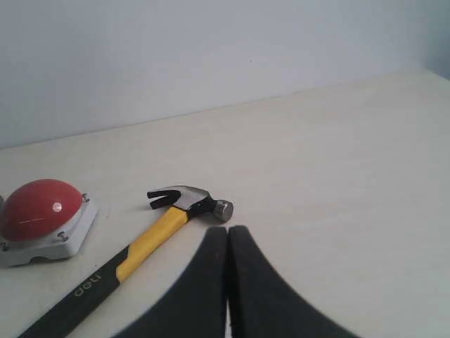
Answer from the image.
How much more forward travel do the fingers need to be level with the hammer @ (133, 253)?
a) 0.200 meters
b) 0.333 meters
a

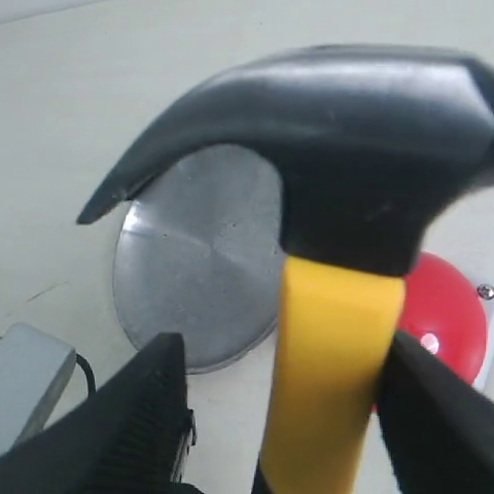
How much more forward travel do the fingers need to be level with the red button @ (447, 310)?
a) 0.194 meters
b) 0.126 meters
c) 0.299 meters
b

